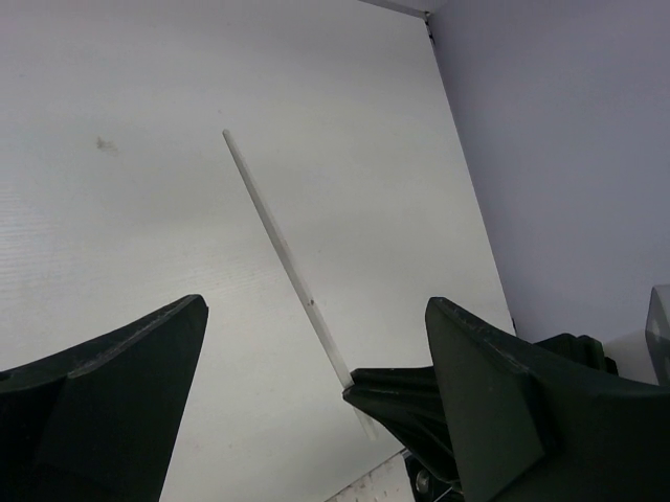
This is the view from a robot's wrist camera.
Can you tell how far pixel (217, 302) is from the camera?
44.4 centimeters

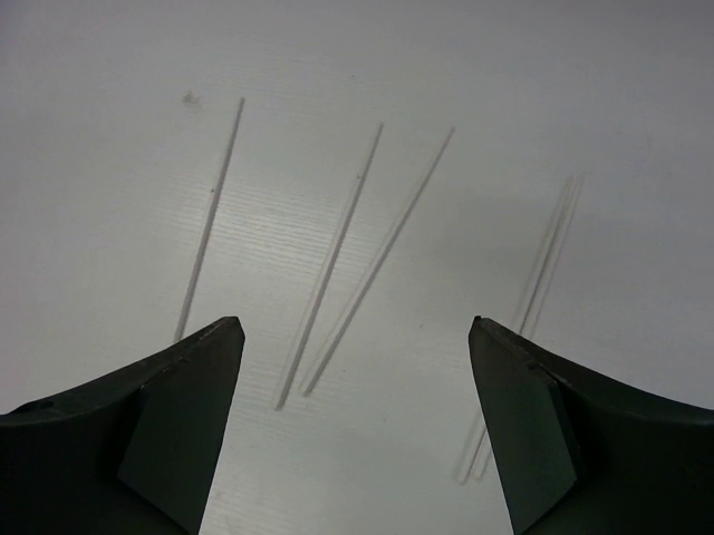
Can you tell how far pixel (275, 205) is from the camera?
34.5 centimeters

